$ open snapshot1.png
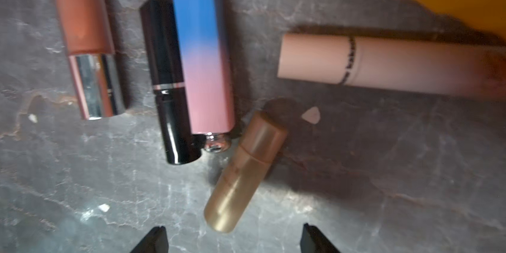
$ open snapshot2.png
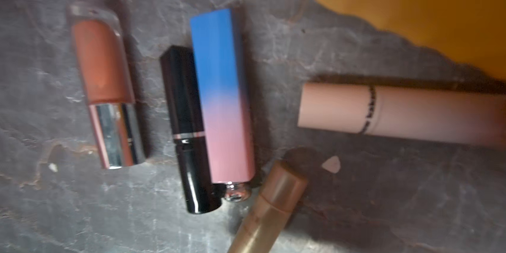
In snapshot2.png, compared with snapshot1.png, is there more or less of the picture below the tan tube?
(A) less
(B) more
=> (A)
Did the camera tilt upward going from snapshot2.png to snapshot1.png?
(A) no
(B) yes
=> (A)
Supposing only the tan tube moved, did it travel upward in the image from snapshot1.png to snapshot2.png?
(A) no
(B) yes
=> (A)
